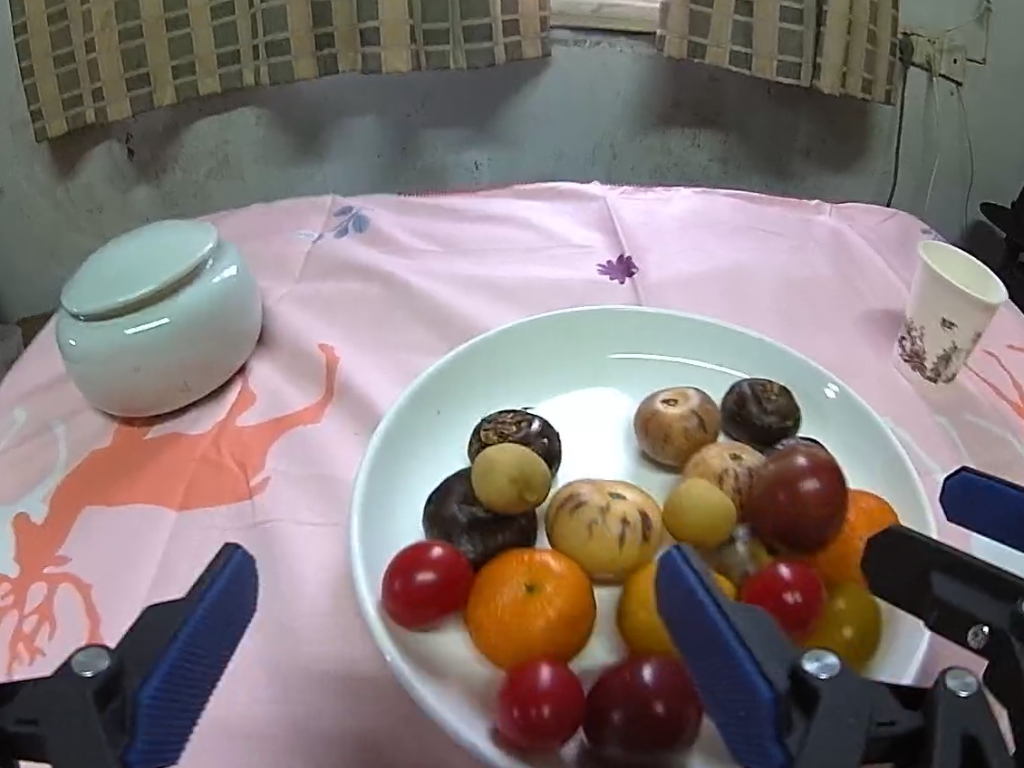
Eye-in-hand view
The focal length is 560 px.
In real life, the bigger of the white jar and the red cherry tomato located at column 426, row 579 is the white jar.
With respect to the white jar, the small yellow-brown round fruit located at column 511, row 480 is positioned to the right in the frame.
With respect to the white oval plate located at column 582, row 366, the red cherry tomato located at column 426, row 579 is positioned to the left in the frame.
